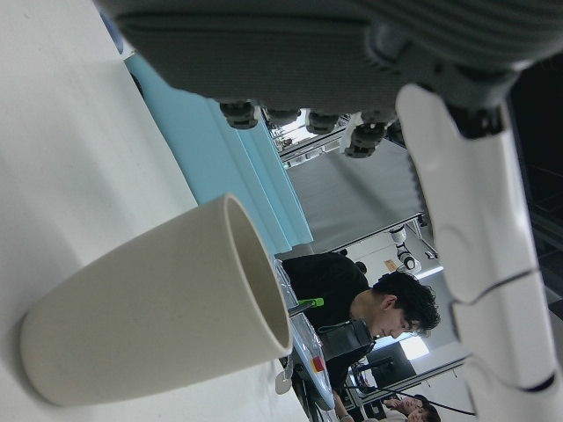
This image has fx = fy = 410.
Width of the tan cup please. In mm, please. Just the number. 65
